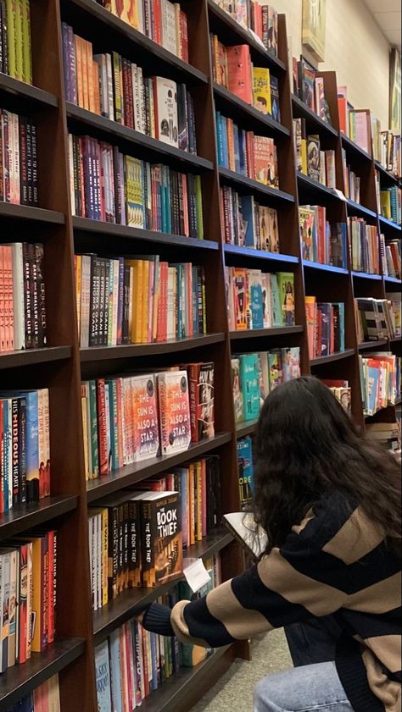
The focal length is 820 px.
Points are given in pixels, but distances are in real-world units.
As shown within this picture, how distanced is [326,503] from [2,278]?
2.68 feet

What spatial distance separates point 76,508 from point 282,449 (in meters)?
0.52

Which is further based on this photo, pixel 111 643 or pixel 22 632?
pixel 111 643

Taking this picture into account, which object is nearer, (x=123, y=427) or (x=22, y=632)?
(x=22, y=632)

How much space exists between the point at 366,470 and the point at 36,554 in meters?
0.75

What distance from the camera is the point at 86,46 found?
6.83ft

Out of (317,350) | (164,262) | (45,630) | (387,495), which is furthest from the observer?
(317,350)

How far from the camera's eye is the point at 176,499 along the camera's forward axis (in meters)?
2.33

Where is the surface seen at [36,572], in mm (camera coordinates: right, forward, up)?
(-363, 1803, -477)

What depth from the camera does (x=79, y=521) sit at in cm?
186

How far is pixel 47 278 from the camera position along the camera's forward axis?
187 cm

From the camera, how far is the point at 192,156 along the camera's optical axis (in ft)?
8.38

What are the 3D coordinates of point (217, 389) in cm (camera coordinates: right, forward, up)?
(6, 278, -11)

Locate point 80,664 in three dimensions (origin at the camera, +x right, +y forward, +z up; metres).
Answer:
(-0.27, 1.86, -0.70)

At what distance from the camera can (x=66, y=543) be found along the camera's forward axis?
187cm

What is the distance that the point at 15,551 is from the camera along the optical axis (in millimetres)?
1733

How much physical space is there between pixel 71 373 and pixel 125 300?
0.45 m

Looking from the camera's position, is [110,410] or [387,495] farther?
[110,410]

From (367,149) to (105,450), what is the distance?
3.56 meters

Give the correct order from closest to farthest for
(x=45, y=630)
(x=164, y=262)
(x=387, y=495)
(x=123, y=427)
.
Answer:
1. (x=387, y=495)
2. (x=45, y=630)
3. (x=123, y=427)
4. (x=164, y=262)

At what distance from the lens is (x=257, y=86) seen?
3.29 metres

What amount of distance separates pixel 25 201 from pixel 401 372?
4.12 meters

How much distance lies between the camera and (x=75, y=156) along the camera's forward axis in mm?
2016
